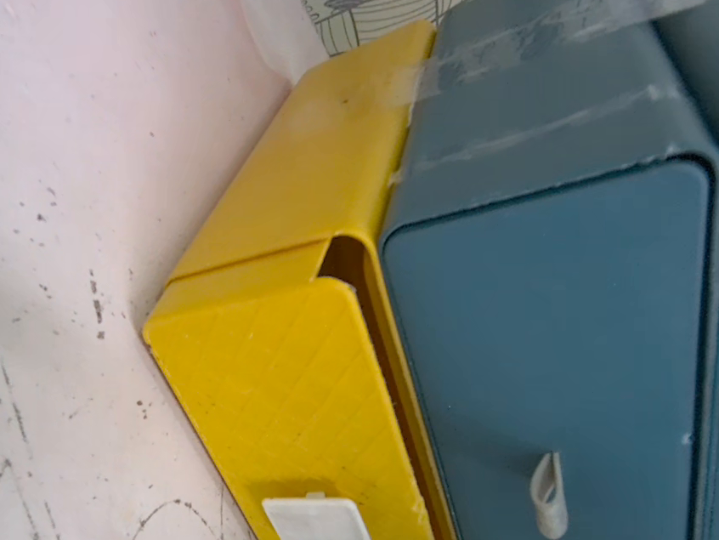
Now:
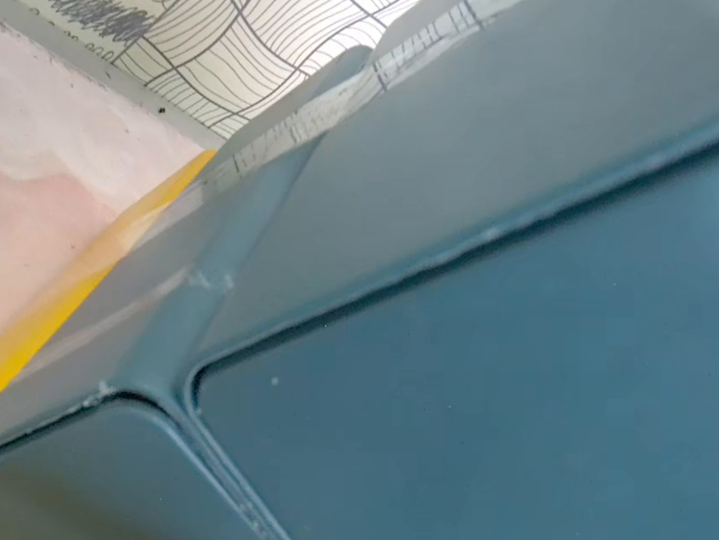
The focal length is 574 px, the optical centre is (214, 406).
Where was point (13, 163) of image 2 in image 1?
[266, 51]
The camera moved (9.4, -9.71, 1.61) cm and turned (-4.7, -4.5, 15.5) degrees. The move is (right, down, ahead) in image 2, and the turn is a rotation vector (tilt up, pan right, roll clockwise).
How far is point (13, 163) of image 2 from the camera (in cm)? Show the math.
Same point in image 1: (266, 51)
Lens distortion: small, but non-square pixels can throw off triangulation
Estimated depth ≈ 27.0 cm
